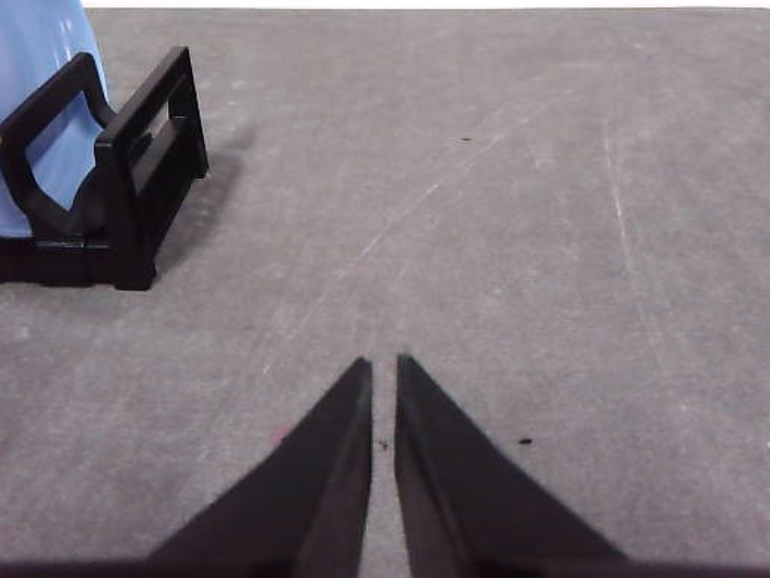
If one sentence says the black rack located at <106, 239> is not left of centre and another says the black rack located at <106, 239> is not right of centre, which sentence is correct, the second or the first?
the second
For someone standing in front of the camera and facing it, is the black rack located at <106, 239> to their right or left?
right
